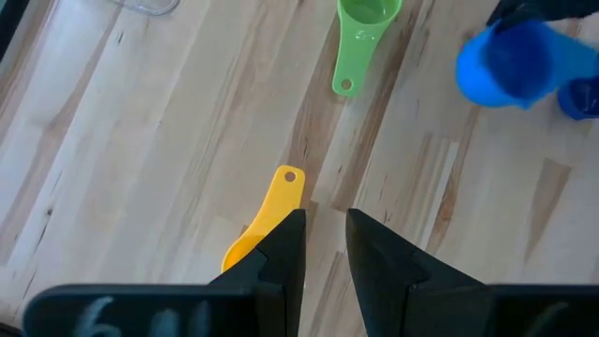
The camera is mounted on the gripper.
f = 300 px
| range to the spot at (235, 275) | 61mm |
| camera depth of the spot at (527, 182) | 326mm |
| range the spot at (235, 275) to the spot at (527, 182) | 371mm |
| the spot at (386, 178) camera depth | 323mm |
